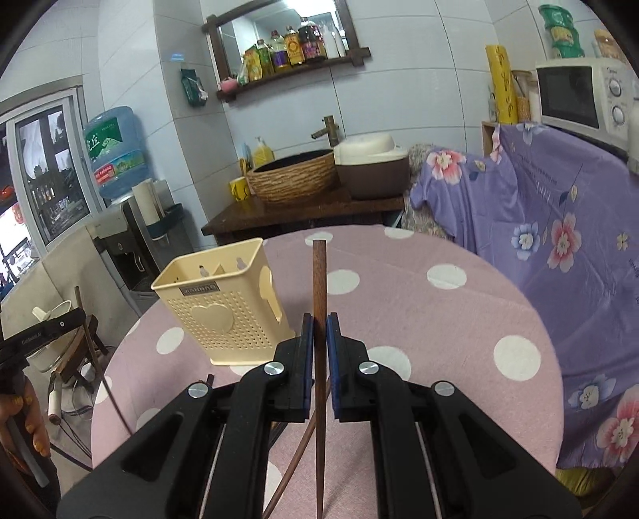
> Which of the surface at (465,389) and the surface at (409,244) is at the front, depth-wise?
surface at (465,389)
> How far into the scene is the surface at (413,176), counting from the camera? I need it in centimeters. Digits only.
76.2
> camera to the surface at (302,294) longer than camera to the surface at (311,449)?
yes
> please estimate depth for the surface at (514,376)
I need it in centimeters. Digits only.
19.1
